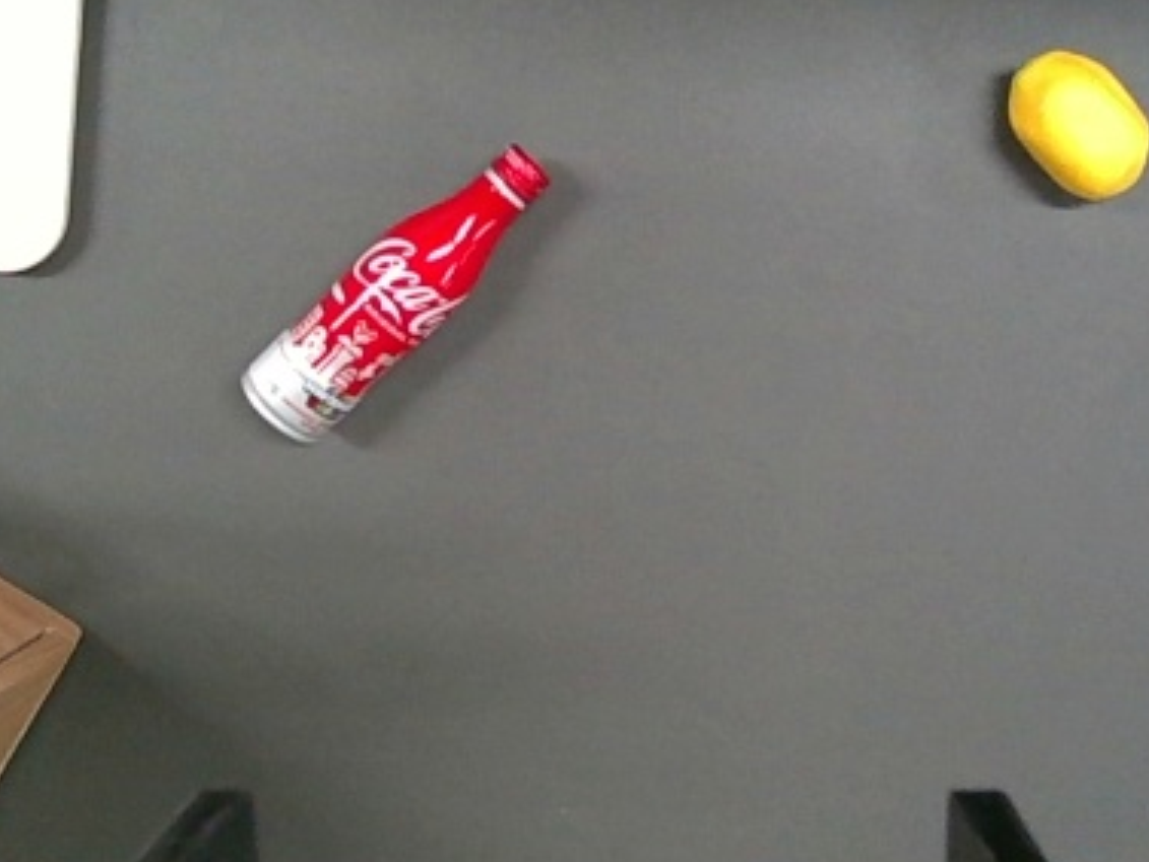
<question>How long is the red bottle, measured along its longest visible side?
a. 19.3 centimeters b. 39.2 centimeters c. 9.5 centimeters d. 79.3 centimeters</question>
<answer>a</answer>
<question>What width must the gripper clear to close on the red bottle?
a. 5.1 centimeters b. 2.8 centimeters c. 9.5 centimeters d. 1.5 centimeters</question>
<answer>a</answer>
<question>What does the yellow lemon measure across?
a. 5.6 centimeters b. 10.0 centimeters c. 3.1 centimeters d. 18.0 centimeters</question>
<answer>a</answer>
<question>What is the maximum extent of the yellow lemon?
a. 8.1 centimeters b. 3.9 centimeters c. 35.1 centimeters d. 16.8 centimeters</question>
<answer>a</answer>
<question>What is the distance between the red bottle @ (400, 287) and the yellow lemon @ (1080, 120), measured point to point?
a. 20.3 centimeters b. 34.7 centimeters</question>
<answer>b</answer>
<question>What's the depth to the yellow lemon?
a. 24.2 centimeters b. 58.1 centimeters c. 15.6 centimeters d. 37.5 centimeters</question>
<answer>b</answer>
